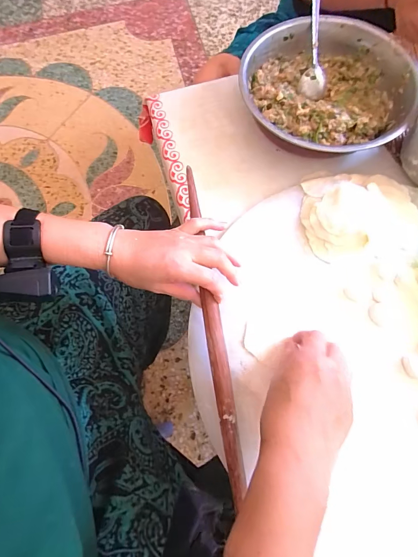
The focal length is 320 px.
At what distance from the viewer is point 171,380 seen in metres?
0.977

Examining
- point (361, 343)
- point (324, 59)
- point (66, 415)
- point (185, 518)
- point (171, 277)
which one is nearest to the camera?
point (185, 518)

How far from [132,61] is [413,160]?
1.298 meters

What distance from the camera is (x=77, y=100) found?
1201mm

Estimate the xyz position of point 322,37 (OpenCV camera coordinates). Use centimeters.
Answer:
(17.8, -39.0, 49.4)

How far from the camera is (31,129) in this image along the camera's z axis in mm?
1151

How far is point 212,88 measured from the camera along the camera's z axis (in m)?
0.516

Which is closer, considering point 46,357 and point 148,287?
point 148,287

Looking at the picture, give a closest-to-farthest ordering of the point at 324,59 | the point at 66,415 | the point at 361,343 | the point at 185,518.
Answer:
the point at 185,518
the point at 66,415
the point at 361,343
the point at 324,59

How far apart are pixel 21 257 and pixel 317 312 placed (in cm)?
35.3

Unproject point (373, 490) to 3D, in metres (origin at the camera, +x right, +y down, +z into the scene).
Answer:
(0.163, 0.212, 0.378)

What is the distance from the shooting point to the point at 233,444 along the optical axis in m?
0.353

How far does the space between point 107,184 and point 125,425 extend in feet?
2.972

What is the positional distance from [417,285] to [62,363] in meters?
0.463

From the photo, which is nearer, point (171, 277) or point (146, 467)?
point (171, 277)

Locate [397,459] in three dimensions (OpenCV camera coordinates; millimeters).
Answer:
(193, 185, 388)

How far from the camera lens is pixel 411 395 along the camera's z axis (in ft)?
1.300

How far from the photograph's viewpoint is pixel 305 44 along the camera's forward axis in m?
0.495

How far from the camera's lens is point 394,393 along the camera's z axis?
1.312 feet

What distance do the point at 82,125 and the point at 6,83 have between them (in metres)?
0.434

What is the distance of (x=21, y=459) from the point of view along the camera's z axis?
25.9 centimetres

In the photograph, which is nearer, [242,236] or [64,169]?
[242,236]

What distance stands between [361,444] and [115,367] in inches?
12.67
